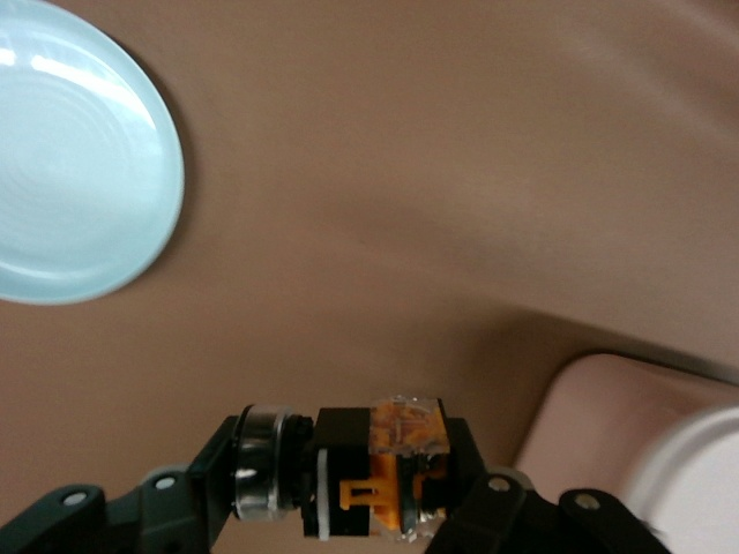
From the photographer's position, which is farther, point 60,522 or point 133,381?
point 133,381

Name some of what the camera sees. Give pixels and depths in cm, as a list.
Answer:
- brown table (461,172): 34.4 cm
- blue plate (69,163): 29.3 cm
- orange switch (381,468): 13.0 cm
- white box (602,426): 32.0 cm

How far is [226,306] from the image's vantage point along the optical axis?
341 mm

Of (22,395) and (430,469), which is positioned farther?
(22,395)

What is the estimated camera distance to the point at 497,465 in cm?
42.7

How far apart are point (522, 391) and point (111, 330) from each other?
0.346 meters

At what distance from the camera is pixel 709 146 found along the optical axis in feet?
1.214

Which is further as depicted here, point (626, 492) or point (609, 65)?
point (609, 65)

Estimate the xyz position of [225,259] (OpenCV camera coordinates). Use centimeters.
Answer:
(-10.9, -1.7, 33.2)

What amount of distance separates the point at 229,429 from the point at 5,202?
0.266 meters

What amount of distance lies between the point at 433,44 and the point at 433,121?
0.171 feet

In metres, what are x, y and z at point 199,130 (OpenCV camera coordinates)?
(-0.119, -0.104, 0.305)

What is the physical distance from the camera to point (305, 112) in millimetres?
314

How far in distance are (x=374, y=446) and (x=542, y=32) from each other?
32.6cm

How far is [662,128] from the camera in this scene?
360mm

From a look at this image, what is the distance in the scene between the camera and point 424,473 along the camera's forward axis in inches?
5.16

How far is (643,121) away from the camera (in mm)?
357

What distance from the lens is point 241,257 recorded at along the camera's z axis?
0.334m
